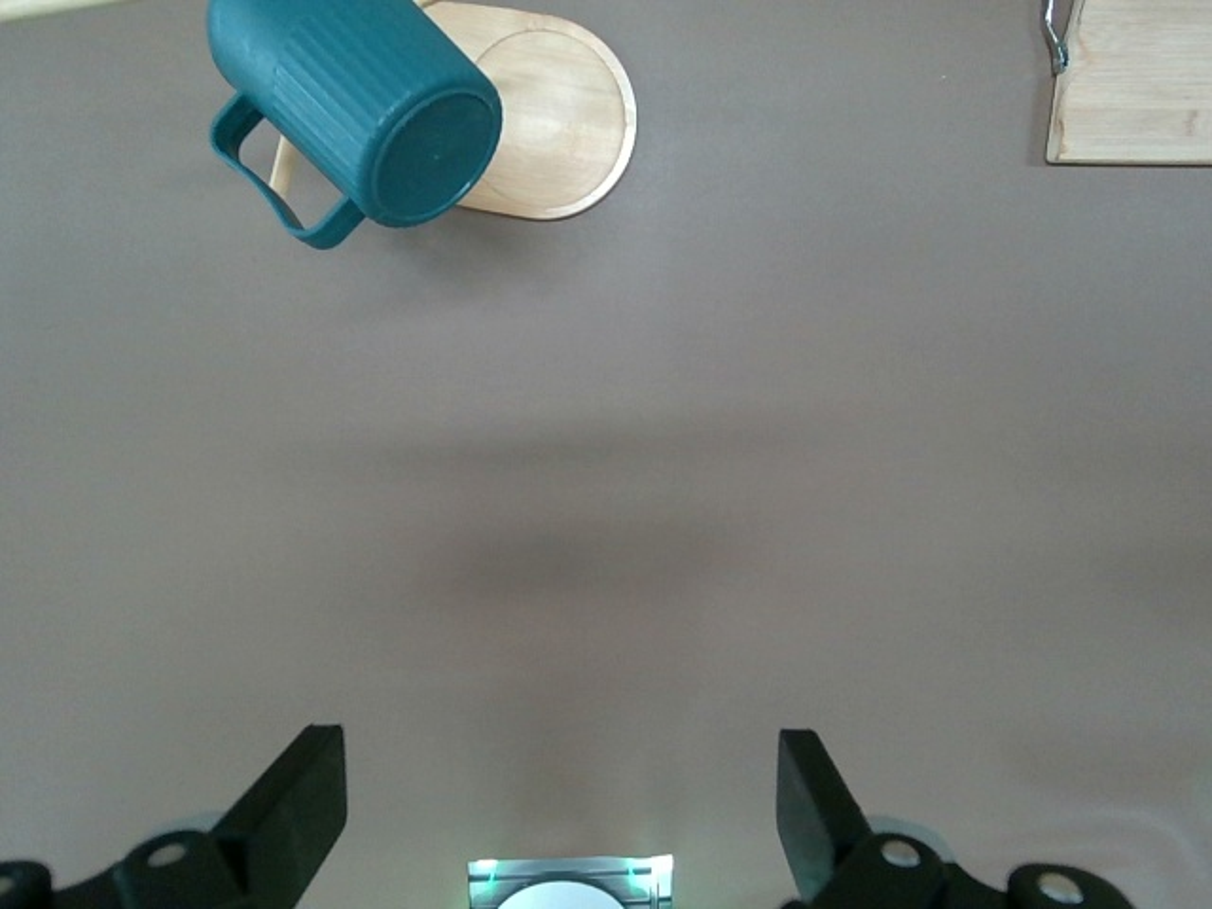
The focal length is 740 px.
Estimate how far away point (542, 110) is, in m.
0.527
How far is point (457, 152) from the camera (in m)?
0.317
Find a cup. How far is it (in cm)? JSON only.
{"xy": [360, 80], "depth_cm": 27.9}
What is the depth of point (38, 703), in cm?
63.6
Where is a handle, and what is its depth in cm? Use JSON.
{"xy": [237, 118], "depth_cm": 32.2}
